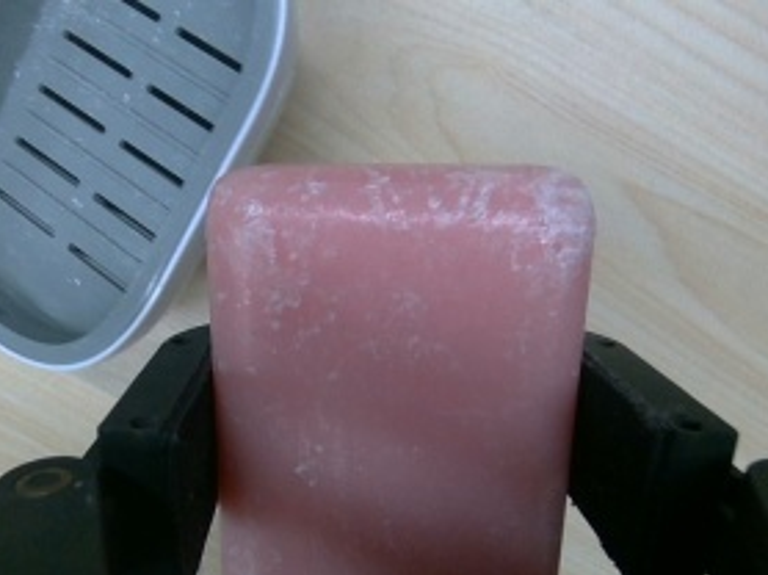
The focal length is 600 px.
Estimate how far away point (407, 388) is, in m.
0.077
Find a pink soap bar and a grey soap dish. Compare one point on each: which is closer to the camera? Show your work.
Pink soap bar: pixel (399, 272), depth ≈ 7.4 cm
Grey soap dish: pixel (42, 139), depth ≈ 17.2 cm
Depths: 7.4 < 17.2
Answer: pink soap bar
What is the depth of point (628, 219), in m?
0.194
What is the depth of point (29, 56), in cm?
17.0
